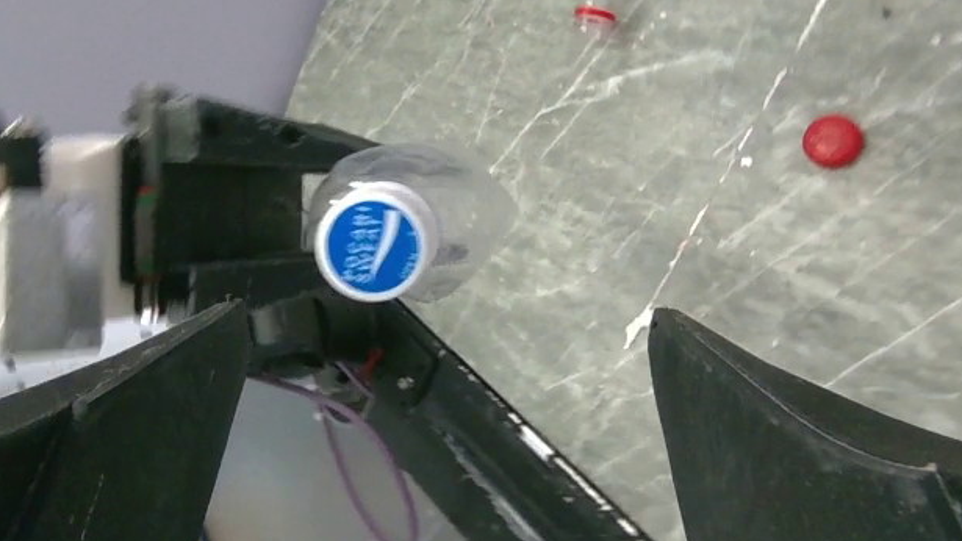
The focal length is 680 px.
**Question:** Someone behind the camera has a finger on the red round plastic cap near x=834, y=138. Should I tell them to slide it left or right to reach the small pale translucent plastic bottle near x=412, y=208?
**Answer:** Left

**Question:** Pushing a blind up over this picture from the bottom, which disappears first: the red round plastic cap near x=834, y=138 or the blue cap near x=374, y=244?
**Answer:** The blue cap

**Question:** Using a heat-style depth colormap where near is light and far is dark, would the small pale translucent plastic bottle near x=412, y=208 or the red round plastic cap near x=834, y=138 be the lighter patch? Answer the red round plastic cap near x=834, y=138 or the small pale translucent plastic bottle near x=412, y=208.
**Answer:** The small pale translucent plastic bottle

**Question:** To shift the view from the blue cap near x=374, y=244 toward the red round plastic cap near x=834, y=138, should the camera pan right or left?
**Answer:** Right

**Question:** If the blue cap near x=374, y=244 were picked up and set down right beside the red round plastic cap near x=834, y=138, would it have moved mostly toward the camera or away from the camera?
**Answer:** Away from the camera

